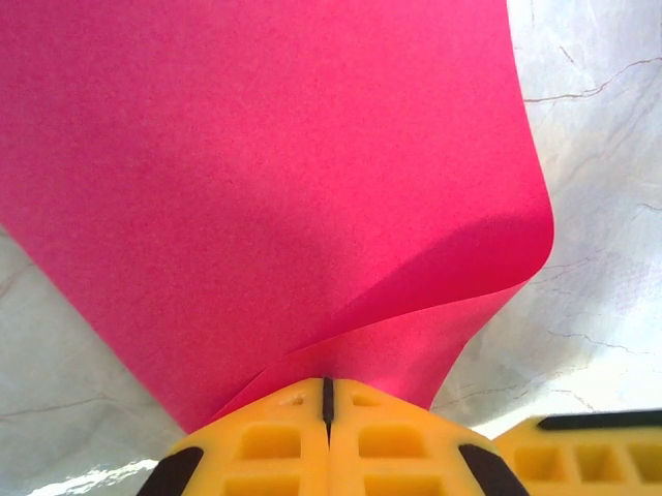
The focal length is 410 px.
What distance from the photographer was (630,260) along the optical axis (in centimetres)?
14.7

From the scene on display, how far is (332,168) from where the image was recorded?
74 millimetres

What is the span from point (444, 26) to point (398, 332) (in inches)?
2.59

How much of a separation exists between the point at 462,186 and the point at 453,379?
0.194ft

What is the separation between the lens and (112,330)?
0.213 feet

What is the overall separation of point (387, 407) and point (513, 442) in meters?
0.048

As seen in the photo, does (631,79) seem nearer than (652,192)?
Yes

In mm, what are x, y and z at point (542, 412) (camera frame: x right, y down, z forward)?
(85, 64, 157)

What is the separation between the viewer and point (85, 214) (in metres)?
0.058

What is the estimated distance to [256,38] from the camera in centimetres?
6.0

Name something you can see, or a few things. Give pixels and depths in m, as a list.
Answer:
- pale marbled counter (600,155): 0.115 m

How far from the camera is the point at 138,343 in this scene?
68mm

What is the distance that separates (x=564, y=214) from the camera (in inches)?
4.56

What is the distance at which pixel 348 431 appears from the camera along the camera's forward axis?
68mm

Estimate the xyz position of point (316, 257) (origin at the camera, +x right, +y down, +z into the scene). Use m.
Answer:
(-0.002, 0.002, 0.079)

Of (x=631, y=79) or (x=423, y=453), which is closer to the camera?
(x=423, y=453)

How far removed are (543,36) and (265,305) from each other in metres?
0.083

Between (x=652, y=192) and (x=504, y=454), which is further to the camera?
(x=652, y=192)
